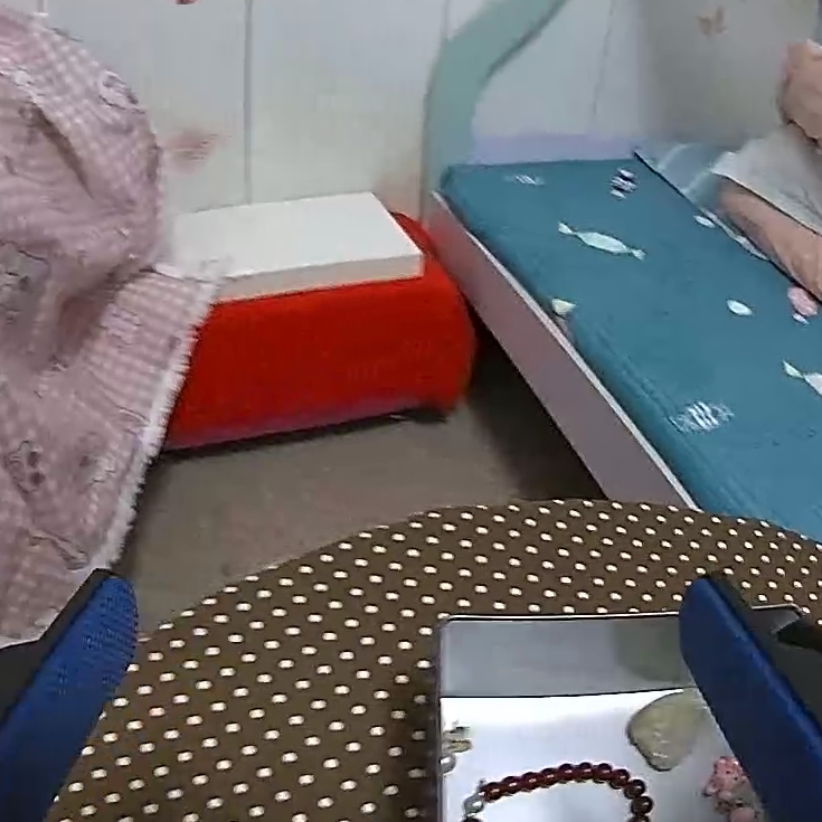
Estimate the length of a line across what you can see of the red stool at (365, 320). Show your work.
True size ≈ 49.5 cm
Edge pixels: (196, 344), (466, 307)
Apparent size = √((466 − 196)² + (344 − 307)²) = 273 px
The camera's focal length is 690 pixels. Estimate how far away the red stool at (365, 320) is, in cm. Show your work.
Depth = focal length × true size / apparent size = 690 × 49.5 / 273 = 125.1 cm
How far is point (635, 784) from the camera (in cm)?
23.0
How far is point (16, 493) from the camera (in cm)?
66.2
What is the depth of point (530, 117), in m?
1.45
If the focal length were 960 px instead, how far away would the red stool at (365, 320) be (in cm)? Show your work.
Depth = focal length × true size / apparent size = 960 × 49.5 / 273 = 174.1 cm
